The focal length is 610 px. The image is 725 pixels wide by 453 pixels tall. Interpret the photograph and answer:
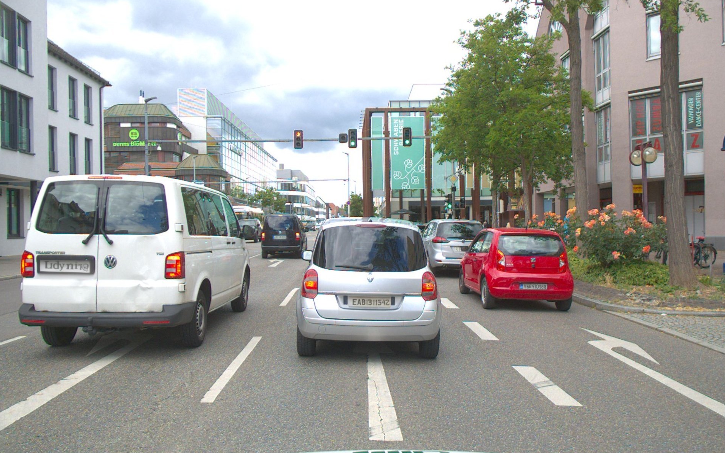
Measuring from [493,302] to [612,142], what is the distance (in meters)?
21.8

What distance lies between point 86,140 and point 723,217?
35059 mm

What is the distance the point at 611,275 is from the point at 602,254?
1.45 meters

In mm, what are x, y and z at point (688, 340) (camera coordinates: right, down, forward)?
(4529, 1510, 8482)

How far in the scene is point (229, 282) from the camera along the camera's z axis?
347 inches

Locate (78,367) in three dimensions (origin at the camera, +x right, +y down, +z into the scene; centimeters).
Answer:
(-294, 139, 640)

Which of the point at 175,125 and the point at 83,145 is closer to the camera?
the point at 83,145

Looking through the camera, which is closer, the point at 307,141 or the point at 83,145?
the point at 307,141

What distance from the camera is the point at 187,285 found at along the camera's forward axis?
268 inches

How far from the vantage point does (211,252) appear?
25.6 feet

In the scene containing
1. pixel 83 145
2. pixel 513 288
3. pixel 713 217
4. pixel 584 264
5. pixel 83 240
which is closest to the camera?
pixel 83 240

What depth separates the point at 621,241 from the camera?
47.0 feet

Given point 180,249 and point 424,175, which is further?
point 424,175

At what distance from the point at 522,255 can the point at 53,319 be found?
7677 millimetres

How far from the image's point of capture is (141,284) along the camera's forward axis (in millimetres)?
6528

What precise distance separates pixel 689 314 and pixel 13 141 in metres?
25.4

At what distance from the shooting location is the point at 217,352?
7204mm

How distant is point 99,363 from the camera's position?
21.6ft

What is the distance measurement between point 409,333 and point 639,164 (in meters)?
17.0

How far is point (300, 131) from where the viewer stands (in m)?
34.5

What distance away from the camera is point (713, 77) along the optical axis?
26491mm

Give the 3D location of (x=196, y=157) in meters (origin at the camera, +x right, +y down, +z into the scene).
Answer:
(-19.85, -7.85, 73.47)

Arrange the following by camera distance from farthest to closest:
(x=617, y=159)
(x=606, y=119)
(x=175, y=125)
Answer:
(x=175, y=125) > (x=606, y=119) > (x=617, y=159)
